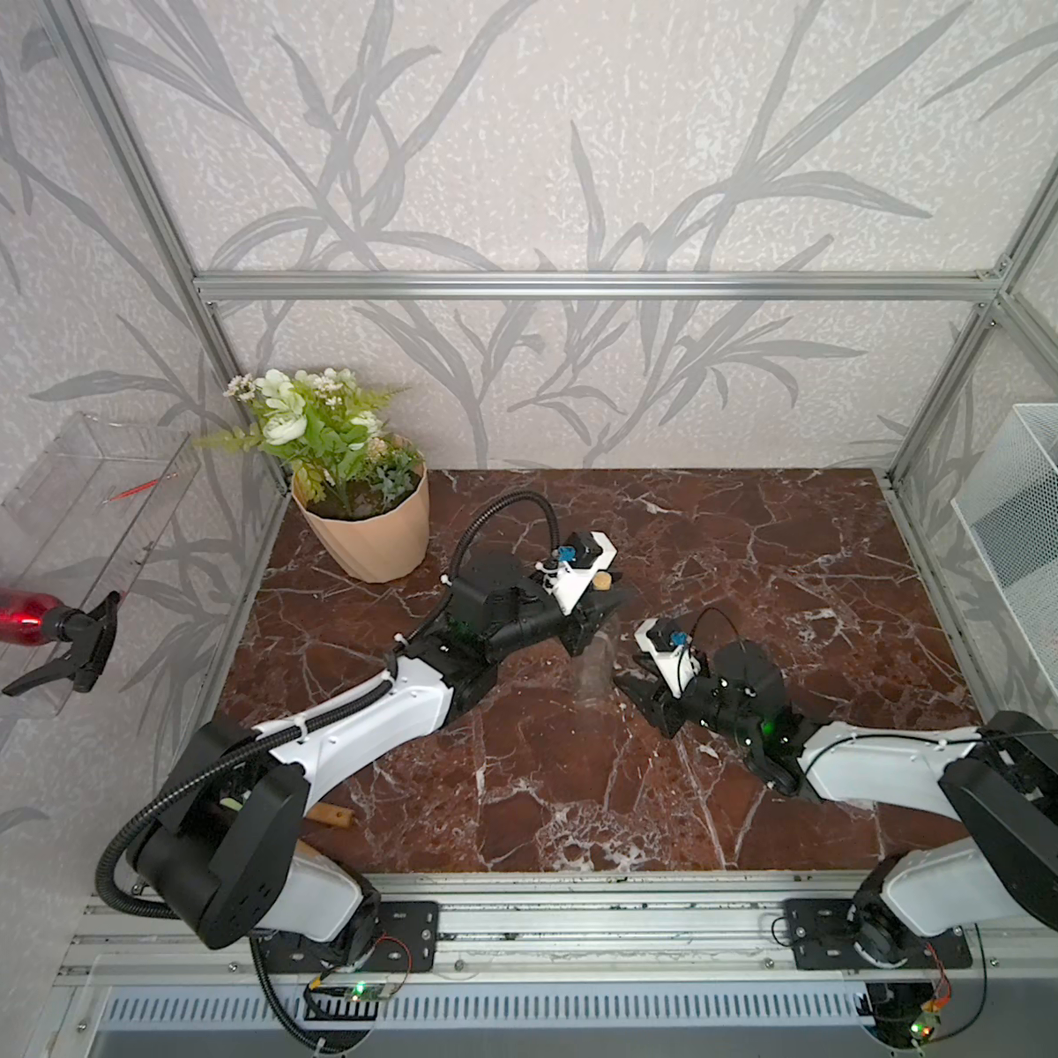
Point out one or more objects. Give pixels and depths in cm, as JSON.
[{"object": "potted plant in beige pot", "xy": [362, 491], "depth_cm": 103.7}, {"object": "aluminium base rail", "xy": [463, 929], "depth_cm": 76.6}]
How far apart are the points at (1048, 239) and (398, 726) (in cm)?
104.1
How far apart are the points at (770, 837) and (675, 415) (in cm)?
70.2
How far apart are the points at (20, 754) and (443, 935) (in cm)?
50.1
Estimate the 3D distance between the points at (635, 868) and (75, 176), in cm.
106.1
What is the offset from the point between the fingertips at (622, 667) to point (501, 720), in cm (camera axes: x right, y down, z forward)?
-16.7, 8.8, 6.1
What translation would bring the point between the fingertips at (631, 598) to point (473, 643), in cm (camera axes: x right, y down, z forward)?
-17.2, 3.2, -12.4
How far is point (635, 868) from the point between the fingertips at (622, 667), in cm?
24.3
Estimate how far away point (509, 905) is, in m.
0.79
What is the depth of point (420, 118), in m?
0.81
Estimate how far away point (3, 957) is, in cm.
66.3
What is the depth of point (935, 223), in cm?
91.5
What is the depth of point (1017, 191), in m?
0.88
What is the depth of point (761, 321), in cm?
103.7
